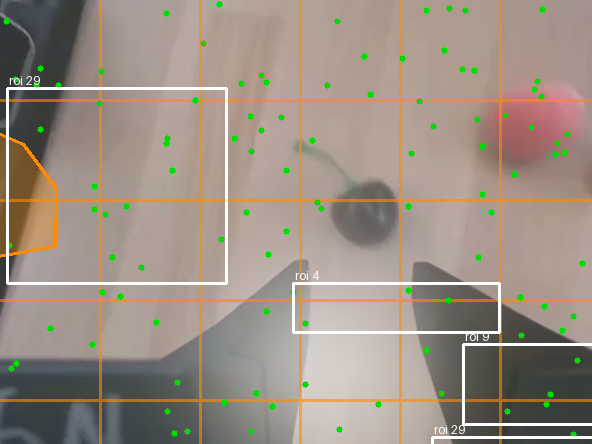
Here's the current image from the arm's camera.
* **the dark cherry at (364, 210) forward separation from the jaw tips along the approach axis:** 1.7 inches
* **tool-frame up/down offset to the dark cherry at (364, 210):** up by 0.3 inches
